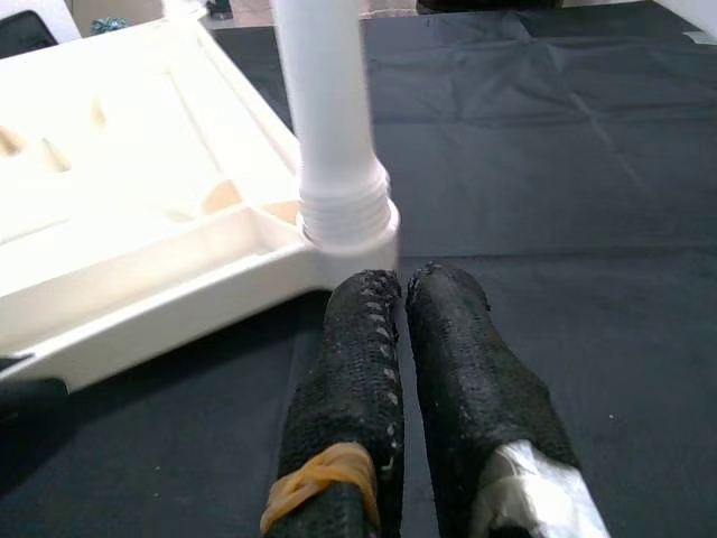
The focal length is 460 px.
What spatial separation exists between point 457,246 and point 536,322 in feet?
0.222

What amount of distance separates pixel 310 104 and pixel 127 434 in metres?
0.164

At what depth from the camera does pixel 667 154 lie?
33.7cm

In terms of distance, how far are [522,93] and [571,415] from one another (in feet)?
1.087

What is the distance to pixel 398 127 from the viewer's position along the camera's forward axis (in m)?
0.388

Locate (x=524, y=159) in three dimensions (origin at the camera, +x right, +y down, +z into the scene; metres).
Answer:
(0.126, -0.079, 0.344)

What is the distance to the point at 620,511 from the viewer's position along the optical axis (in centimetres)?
16.8

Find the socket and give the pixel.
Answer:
(356, 262)

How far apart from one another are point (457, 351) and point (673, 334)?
210 mm

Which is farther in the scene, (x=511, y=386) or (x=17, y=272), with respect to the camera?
(x=17, y=272)

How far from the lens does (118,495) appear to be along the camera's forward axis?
0.605 ft

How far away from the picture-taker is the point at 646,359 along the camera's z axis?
0.212 meters

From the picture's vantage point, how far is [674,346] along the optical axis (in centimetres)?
21.5

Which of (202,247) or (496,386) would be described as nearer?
(496,386)

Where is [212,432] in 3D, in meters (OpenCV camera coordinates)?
(-0.065, 0.075, 0.201)

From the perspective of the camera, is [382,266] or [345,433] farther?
[382,266]

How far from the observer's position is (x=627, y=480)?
0.573ft

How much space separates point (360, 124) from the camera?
18.2cm
